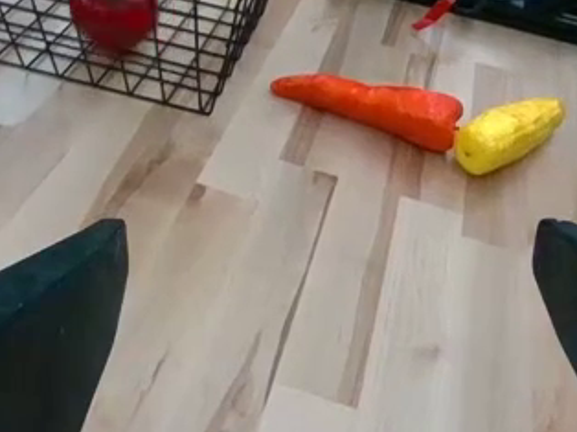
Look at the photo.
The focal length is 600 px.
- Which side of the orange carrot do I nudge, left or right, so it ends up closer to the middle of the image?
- Right
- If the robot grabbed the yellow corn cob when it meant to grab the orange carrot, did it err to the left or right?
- Right
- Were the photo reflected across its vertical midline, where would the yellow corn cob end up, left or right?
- Left
